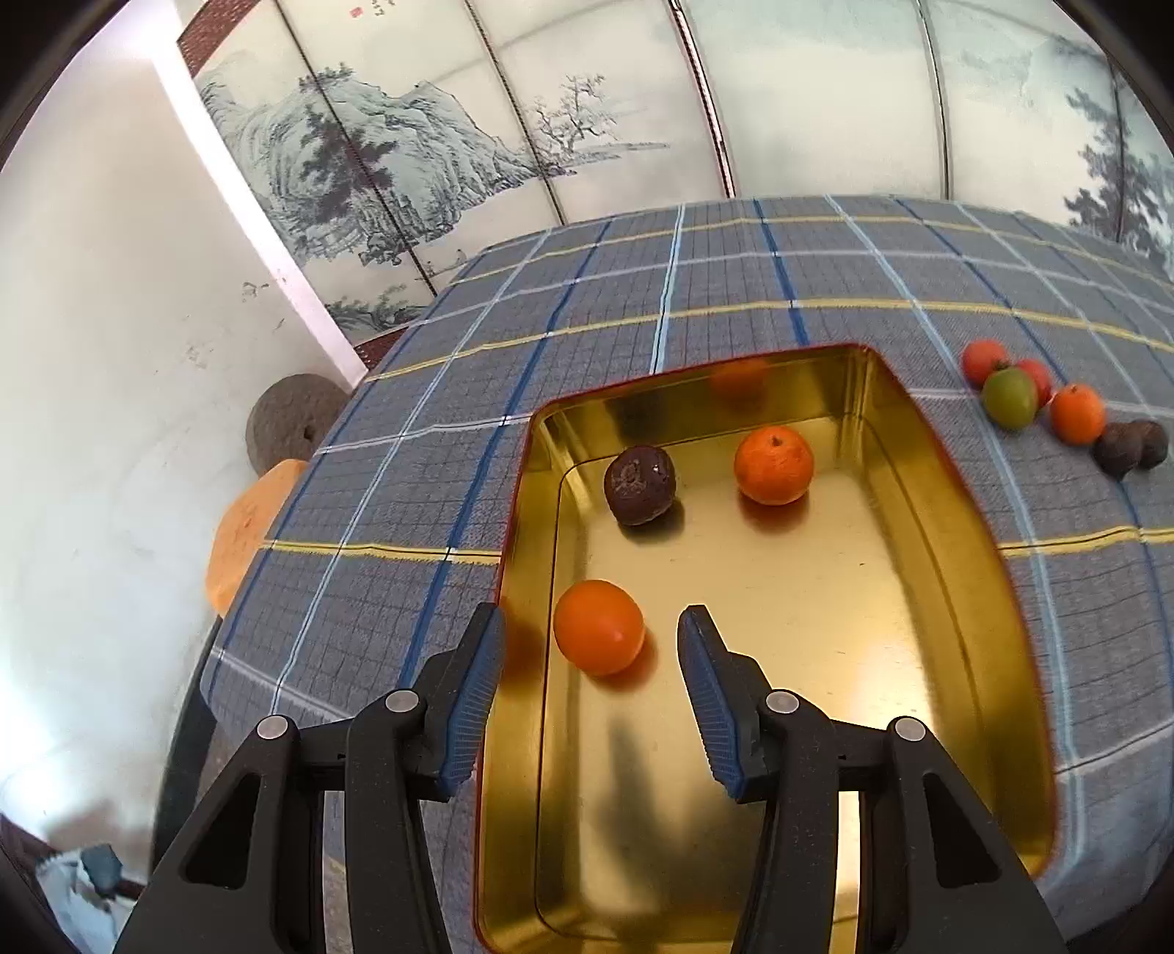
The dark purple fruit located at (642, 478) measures 1.4 inches across.
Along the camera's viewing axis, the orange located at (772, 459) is 7.3 inches out.
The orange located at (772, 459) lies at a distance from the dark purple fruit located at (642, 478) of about 2.4 inches.
